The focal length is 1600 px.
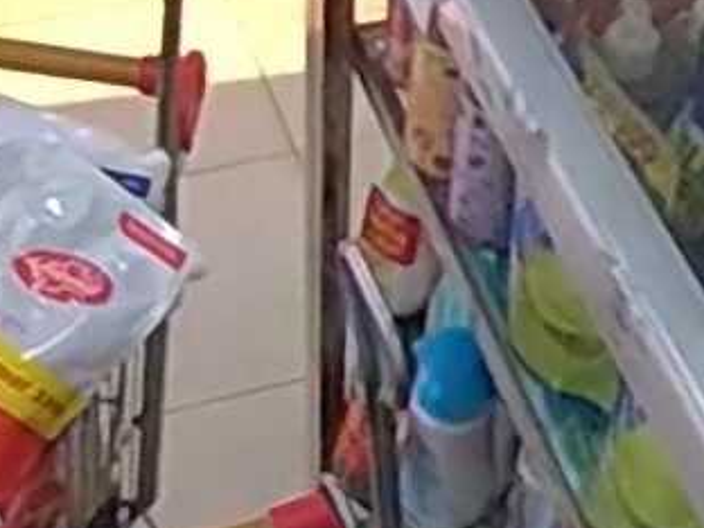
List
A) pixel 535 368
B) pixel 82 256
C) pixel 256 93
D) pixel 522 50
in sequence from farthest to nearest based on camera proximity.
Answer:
pixel 256 93 → pixel 82 256 → pixel 535 368 → pixel 522 50

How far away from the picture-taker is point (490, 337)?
0.973m

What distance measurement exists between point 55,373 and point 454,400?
32.5cm

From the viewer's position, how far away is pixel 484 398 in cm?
103.8

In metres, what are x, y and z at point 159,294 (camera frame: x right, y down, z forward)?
(-0.146, 0.023, 1.219)

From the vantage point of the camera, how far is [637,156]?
75.8 centimetres

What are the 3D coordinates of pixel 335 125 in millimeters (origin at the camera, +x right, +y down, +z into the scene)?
(-12, -102, 1179)

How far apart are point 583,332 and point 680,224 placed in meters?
0.090

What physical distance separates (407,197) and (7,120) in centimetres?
32.9

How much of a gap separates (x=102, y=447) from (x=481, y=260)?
1.681 feet

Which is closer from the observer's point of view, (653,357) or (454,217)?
(653,357)

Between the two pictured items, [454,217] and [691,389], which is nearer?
[691,389]

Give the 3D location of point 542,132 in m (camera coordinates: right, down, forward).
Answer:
(0.085, -0.059, 0.709)

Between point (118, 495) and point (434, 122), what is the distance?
23.09 inches

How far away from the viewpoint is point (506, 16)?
2.519ft

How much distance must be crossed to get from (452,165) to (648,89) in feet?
0.445

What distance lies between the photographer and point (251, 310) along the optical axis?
6.870ft

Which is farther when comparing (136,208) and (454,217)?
(136,208)

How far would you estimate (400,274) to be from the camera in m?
1.215

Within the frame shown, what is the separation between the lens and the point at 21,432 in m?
1.198

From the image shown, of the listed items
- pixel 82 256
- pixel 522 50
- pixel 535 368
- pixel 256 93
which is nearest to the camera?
pixel 522 50

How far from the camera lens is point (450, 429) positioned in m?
1.051

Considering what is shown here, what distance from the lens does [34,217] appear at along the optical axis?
1.237 m
